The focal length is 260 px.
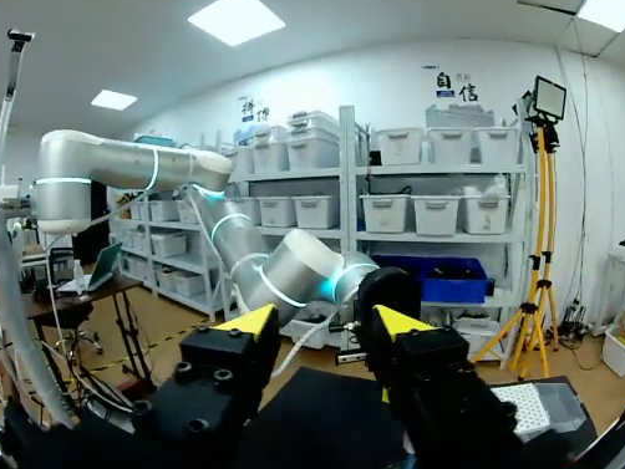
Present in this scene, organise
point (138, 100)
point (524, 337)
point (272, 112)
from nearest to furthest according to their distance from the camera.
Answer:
point (524, 337) → point (272, 112) → point (138, 100)

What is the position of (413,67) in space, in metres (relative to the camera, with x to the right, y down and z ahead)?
(0.867, -1.430, 1.810)

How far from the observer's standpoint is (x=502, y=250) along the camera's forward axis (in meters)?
1.70

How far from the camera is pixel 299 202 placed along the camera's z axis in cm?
187.4

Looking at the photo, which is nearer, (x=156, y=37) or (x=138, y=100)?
(x=156, y=37)

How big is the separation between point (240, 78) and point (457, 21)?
2381mm

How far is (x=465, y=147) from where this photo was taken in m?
1.34

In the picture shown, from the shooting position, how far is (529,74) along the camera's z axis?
1.34 meters

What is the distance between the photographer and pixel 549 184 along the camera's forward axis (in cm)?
117.3

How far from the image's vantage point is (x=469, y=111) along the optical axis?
167.1 centimetres

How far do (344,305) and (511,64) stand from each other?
249.7 centimetres

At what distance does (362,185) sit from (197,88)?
260.3cm

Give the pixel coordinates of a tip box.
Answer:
(539, 409)

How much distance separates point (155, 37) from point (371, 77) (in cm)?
206.4

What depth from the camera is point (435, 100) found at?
178.5 centimetres

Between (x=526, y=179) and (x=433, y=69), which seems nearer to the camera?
(x=526, y=179)

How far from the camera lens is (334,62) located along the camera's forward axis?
2109 millimetres

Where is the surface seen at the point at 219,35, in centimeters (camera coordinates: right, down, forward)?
(-83.0, -167.3, 166.4)
